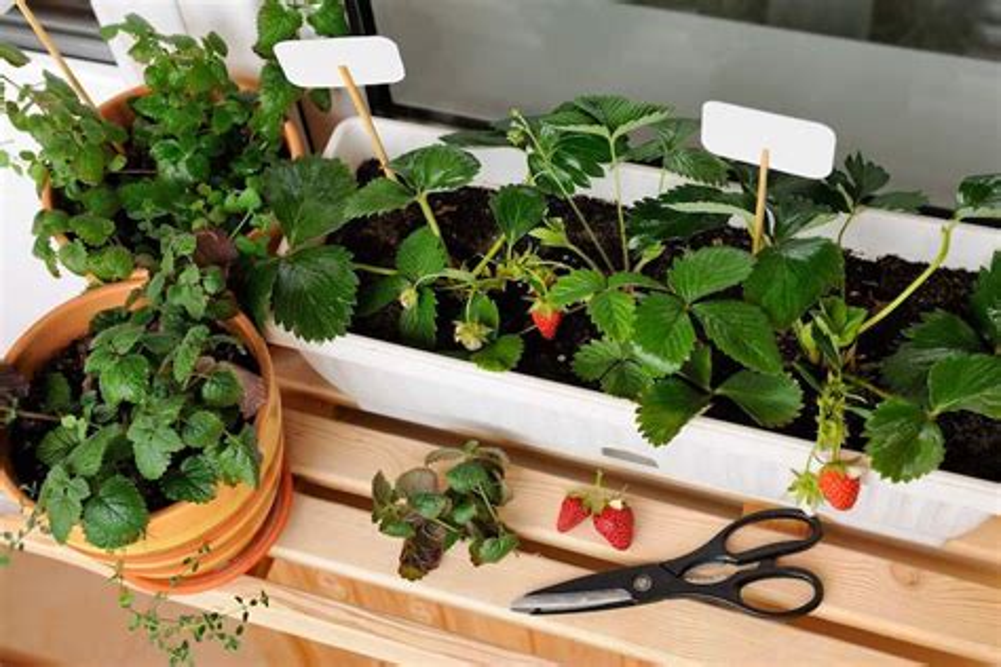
**Question:** Would you say the black scissor handle @ (x=754, y=554) lies more than 700 mm from where the camera is? Reply YES or NO.
**Answer:** YES.

**Question:** What distance is there between the terracotta pot @ (x=127, y=119) and the black scissor handle @ (x=754, y=554)?
**Answer:** 524 mm.

**Question:** Compute the norm of the vector from the pair of scissors @ (x=691, y=579) to the point at (x=786, y=68).
**Answer:** 351 mm.

